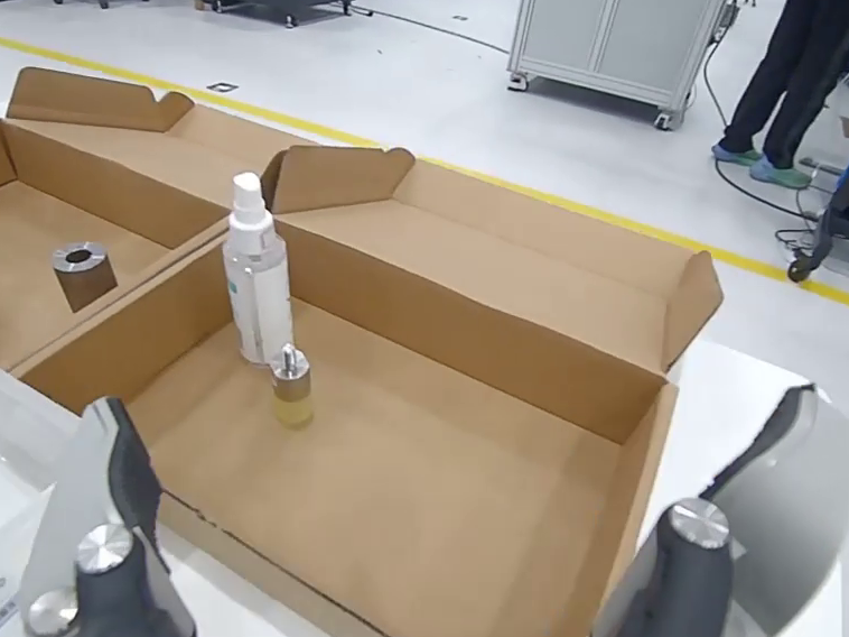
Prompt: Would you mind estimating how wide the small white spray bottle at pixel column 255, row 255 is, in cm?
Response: I'd say 4 cm.

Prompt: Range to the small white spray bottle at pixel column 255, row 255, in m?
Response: The camera is 0.33 m from the small white spray bottle at pixel column 255, row 255.

